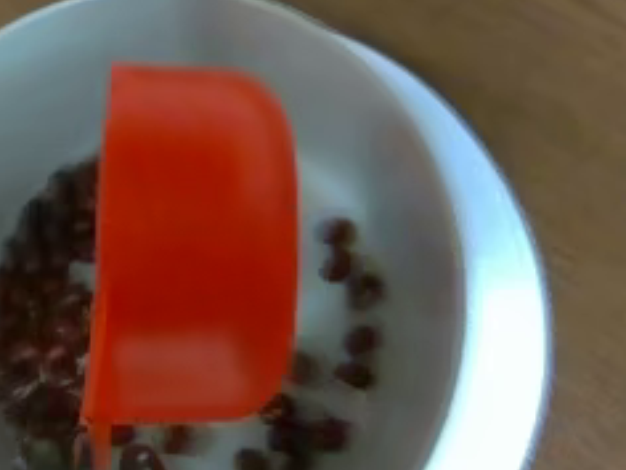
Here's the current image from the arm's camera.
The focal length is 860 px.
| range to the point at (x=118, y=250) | 4in |
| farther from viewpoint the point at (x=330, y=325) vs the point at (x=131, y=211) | The point at (x=330, y=325) |
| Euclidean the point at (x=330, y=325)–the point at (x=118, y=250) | 4in |
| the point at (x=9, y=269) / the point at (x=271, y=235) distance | 4in |
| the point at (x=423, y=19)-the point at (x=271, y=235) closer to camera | The point at (x=271, y=235) |
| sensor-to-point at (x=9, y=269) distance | 8in |
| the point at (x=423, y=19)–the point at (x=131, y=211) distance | 7in |
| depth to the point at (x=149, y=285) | 4in |
